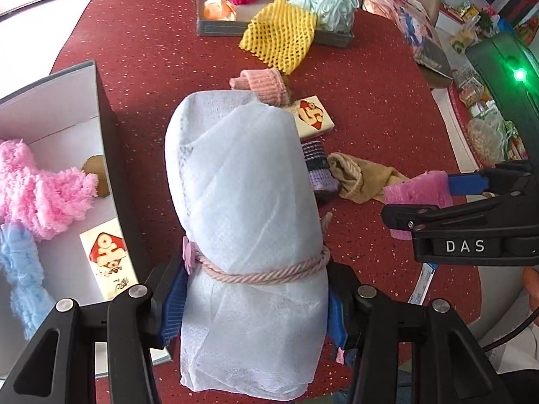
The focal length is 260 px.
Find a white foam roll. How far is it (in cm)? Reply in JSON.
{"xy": [246, 224], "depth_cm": 7.8}
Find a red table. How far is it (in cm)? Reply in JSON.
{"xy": [150, 57], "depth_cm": 34.0}
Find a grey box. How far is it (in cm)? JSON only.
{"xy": [41, 124], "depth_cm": 23.7}
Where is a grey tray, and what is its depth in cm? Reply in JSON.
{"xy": [217, 27], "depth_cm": 36.0}
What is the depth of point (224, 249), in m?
0.08
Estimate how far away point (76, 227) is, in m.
0.23
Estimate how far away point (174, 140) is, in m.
0.08
